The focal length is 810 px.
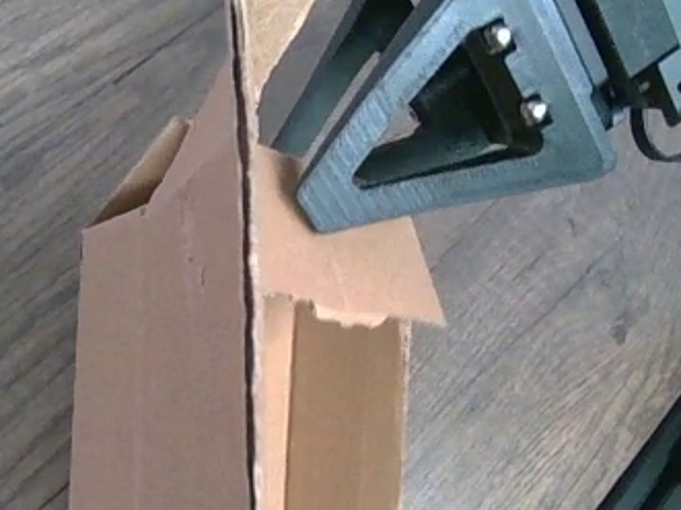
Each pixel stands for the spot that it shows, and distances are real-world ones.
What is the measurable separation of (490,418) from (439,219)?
0.10 metres

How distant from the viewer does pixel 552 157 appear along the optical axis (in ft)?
0.72

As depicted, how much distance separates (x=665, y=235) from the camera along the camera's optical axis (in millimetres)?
457

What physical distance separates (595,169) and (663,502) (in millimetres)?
244

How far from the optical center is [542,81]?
0.21 m

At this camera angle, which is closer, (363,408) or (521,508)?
(363,408)

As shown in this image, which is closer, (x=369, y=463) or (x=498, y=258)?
(x=369, y=463)

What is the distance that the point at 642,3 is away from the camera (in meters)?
0.21

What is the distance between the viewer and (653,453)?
405 millimetres

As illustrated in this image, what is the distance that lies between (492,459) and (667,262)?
6.18 inches

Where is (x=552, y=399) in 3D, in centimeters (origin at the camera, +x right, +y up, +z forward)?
(10.2, -7.1, 39.6)

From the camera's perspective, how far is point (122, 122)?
1.216ft

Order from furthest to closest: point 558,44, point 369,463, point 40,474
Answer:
point 40,474, point 369,463, point 558,44

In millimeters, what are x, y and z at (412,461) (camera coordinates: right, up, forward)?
(32, -93, 360)

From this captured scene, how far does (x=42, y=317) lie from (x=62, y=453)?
58 millimetres

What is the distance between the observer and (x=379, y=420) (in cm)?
26.1

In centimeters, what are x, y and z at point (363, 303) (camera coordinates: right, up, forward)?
(0.6, -1.3, 22.1)

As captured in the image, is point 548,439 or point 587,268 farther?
point 587,268

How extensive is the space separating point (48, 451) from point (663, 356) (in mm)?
308

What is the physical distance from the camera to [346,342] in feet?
0.87

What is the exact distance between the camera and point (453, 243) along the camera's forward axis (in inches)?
16.09

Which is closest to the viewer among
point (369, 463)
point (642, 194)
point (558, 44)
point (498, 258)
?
point (558, 44)

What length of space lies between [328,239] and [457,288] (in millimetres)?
186
